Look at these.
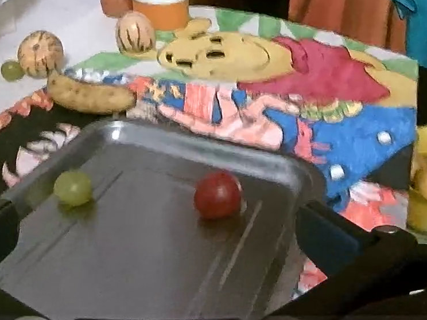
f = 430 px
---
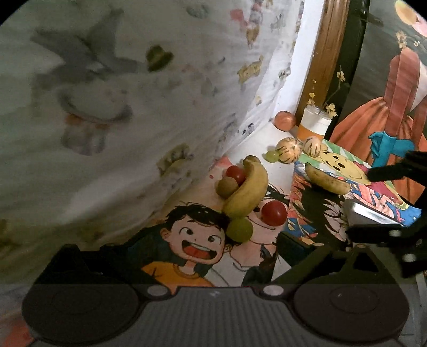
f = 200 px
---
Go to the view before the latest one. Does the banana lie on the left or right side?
left

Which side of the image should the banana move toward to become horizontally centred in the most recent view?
left

